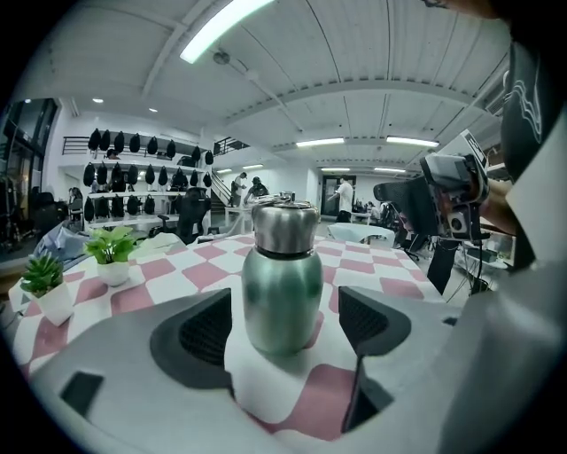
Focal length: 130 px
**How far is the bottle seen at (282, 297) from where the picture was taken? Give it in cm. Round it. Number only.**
8

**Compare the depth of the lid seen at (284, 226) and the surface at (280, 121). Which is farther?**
surface at (280, 121)

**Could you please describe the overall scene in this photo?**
A gripper with two dark-padded jaws is positioned at a checkered table, with a metallic container standing between the jaws and two small potted plants off to the left. Behind the table is a large, bright indoor workspace with a white ceiling, strip lights, several people and rows of dark items along a wall.

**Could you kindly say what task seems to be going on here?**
The gripper seems to be about to grasp, or to have just released, the green bottle on the table.

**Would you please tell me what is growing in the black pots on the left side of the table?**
The pots are white, with green leafy plants.

